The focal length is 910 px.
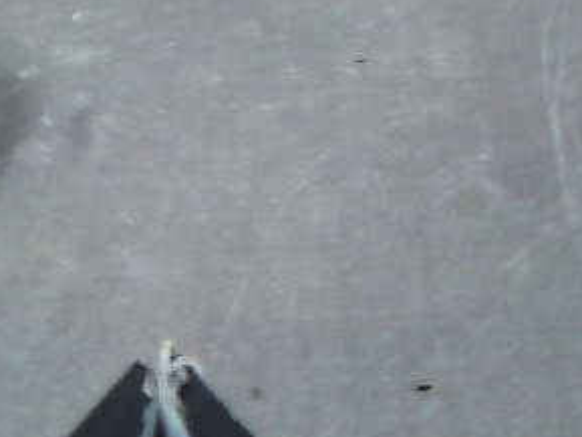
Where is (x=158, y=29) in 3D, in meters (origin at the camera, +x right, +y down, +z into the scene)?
(-0.080, -0.114, 0.540)

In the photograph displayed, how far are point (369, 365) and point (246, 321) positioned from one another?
46 millimetres

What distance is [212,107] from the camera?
1.495 ft

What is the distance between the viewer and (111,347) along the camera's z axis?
31.1cm

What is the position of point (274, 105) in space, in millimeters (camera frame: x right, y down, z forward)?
(-8, -56, 455)

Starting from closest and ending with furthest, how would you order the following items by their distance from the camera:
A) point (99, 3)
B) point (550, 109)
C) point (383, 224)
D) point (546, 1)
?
point (383, 224) → point (550, 109) → point (546, 1) → point (99, 3)

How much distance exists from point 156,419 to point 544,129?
344 mm

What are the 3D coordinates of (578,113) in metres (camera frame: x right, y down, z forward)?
(0.129, -0.048, 0.433)

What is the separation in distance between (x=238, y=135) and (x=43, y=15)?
21.2 cm

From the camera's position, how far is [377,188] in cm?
38.8

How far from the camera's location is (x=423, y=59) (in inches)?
19.21

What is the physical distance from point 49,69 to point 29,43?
1.70 inches

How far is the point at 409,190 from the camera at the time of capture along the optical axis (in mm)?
386

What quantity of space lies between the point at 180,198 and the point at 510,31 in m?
0.225

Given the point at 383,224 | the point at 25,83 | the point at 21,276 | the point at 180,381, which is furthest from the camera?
the point at 25,83

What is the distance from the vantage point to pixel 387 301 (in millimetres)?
329

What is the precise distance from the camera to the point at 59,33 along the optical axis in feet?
1.777

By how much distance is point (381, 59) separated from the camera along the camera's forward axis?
0.491m

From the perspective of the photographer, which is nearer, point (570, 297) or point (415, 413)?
point (415, 413)

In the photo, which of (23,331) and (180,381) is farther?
(23,331)

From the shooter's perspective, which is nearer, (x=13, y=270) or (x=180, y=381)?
(x=180, y=381)

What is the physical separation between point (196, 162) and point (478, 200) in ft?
0.404

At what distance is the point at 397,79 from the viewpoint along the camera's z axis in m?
0.471
